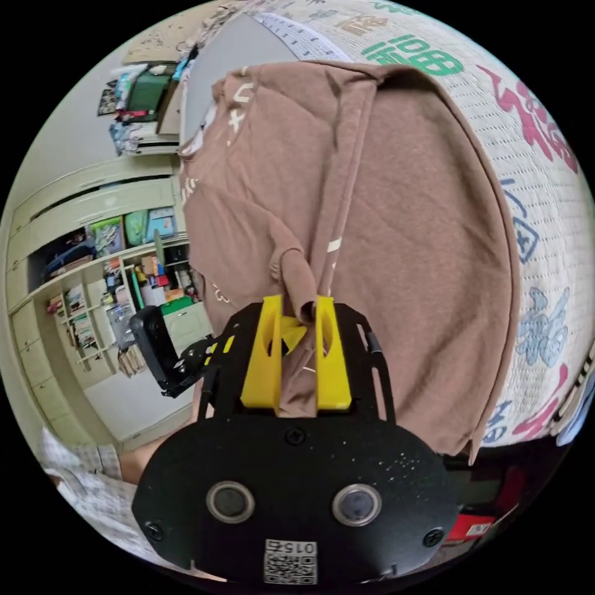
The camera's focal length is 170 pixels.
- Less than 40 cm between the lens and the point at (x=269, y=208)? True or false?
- True.
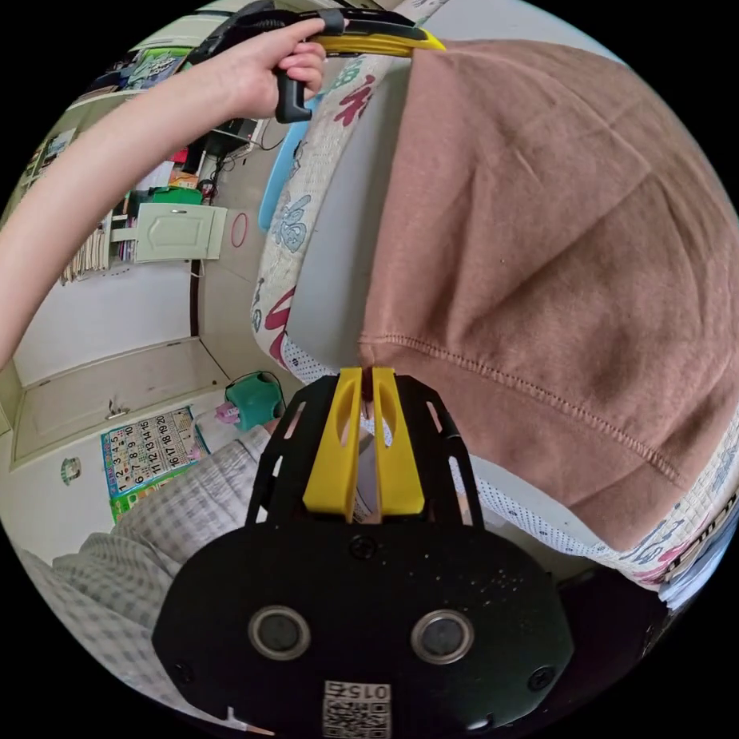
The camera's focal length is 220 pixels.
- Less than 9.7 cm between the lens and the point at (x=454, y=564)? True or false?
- True.
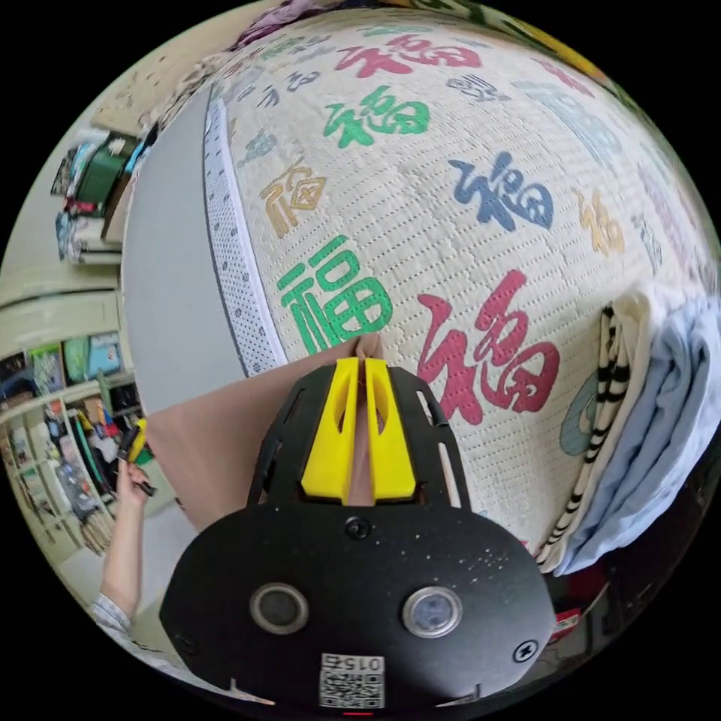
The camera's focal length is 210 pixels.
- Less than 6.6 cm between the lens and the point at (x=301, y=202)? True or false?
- False.
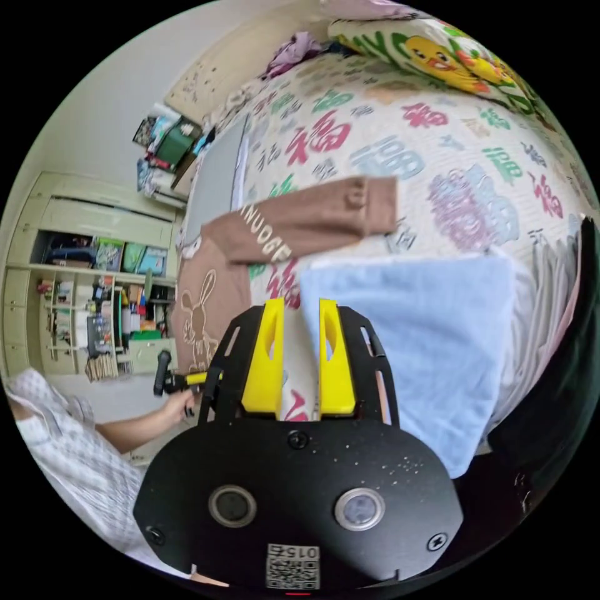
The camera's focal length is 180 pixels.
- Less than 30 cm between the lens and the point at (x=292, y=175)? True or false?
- False.
